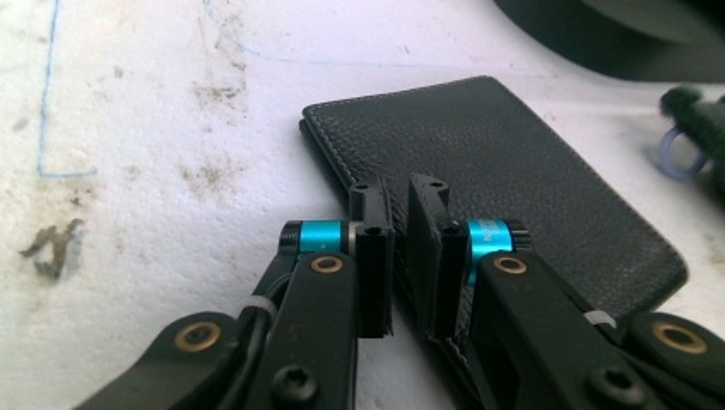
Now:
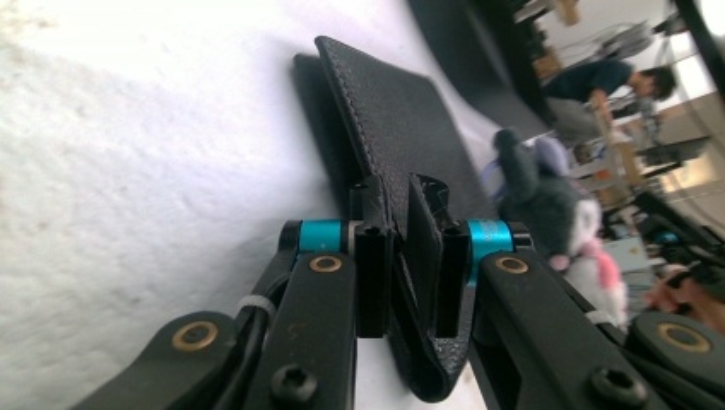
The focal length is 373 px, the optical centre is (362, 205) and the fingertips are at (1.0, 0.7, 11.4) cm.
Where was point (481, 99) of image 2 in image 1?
[645, 67]
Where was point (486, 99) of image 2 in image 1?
[652, 64]
